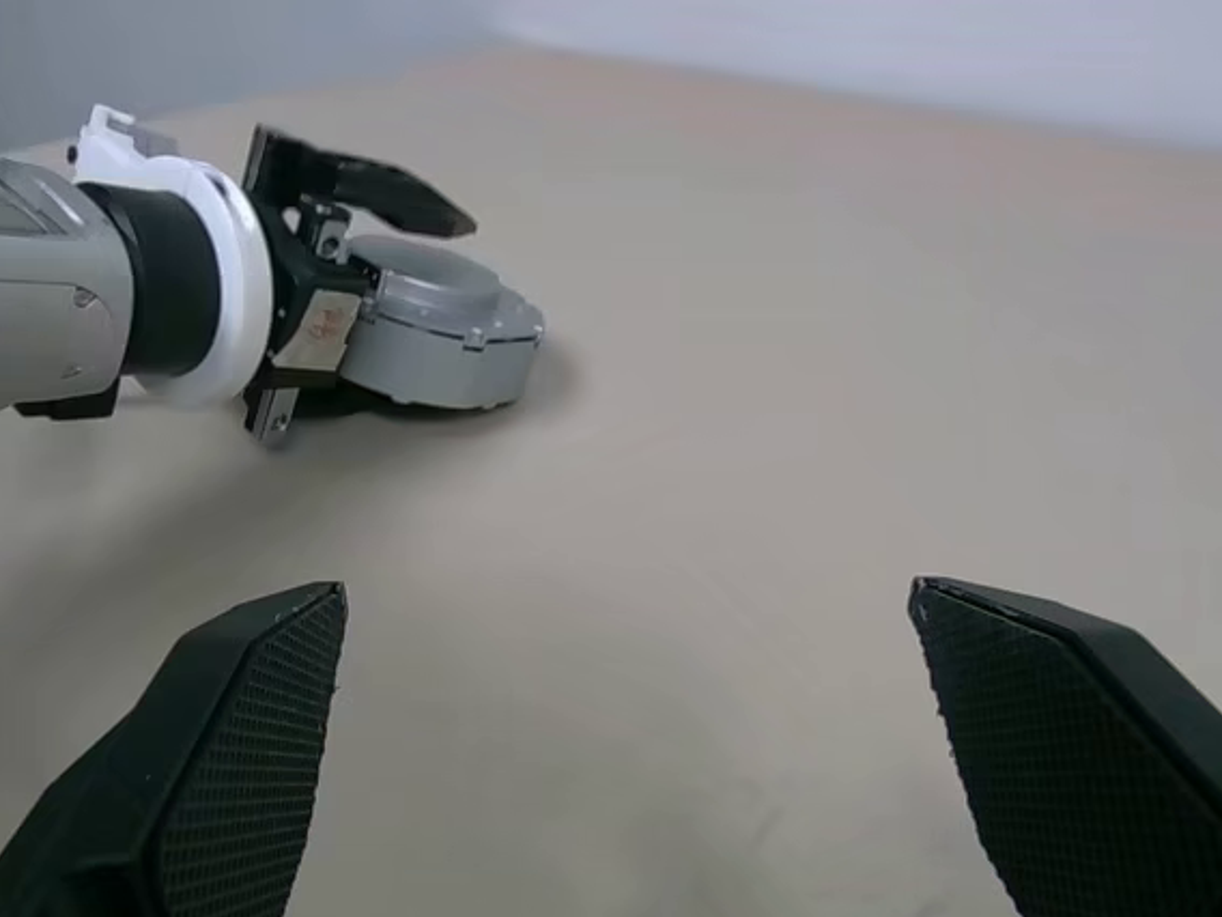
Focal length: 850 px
I need the width of the lid.
6.0 cm
Give me the range from the camera to the lid.
26.0 cm
